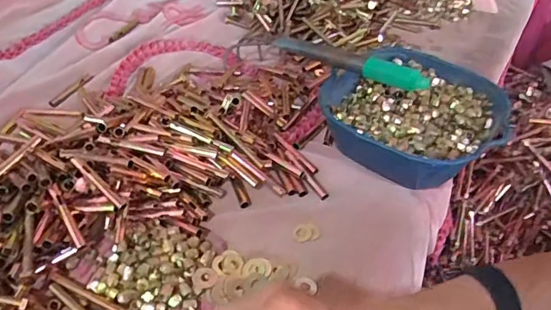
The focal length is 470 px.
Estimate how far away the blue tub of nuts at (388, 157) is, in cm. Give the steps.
Endpoints: (318, 104), (511, 104)
Physical size ≈ 26.6 cm
Apparent size = 511 - 318 = 193 px
Distance from the camera = focal length × physical size / apparent size = 470 × 26.6 / 193 = 64.8 cm
